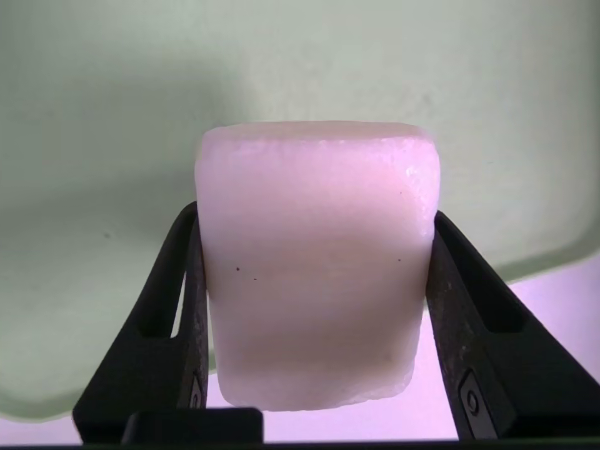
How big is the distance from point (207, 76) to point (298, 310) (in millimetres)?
134

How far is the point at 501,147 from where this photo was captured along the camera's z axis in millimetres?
236

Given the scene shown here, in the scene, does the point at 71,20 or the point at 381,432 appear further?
the point at 381,432

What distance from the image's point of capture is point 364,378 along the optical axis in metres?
0.128

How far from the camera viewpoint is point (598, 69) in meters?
0.237

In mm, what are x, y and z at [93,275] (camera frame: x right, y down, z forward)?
(-109, 27, 207)

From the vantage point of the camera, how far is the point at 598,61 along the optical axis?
0.774 ft

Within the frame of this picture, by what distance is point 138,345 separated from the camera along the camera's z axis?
81 mm

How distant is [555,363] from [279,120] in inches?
6.43

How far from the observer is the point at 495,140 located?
0.234m

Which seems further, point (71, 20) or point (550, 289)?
point (550, 289)

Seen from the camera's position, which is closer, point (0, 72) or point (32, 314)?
point (0, 72)

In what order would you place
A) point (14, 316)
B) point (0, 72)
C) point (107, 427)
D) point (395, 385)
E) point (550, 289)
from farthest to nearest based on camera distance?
point (550, 289)
point (14, 316)
point (0, 72)
point (395, 385)
point (107, 427)

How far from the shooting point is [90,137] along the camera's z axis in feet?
0.635

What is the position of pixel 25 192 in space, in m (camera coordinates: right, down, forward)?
(-0.137, -0.016, 0.193)

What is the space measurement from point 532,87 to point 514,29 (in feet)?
0.109

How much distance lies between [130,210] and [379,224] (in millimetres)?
142

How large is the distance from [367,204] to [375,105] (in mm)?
122

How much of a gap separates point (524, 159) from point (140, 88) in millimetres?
216

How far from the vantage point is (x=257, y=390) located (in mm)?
127

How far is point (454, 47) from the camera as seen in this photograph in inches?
8.60

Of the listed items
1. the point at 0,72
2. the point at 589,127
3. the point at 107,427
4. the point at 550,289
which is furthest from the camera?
the point at 550,289

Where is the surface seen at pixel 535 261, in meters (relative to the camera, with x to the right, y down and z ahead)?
(0.146, 0.023, 0.256)
